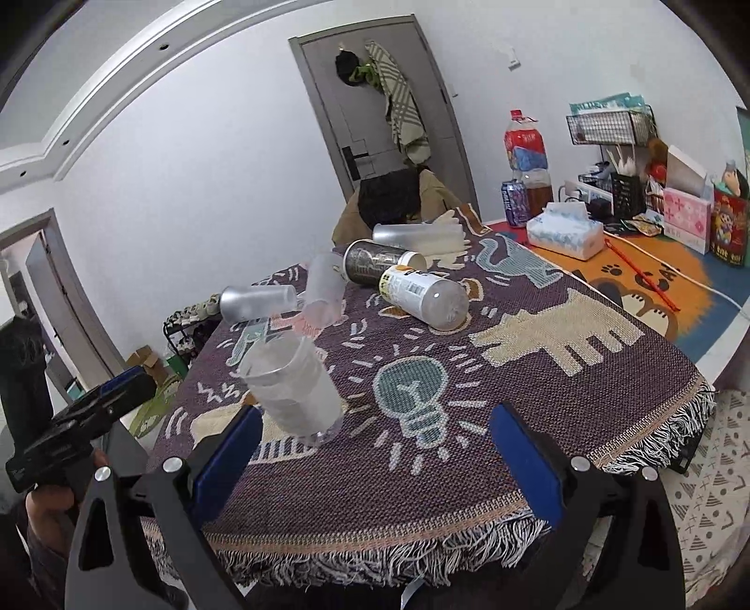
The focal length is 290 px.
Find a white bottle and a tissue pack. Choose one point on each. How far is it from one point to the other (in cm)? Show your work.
White bottle: pixel (433, 299), depth ≈ 34.0 cm
Tissue pack: pixel (563, 229), depth ≈ 41.9 cm
Offset in the image plane ≈ 30.3 cm
Depth offset = 41.9 − 34.0 = 7.9 cm
Straight-line distance = √(offset in the image plane² + depth offset²) = √(30.3² + 7.9²) = 31.3 cm
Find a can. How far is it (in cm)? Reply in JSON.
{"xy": [514, 191], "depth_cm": 56.8}
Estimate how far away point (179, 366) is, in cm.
200.3
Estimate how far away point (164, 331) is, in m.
1.851
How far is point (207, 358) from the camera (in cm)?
46.5
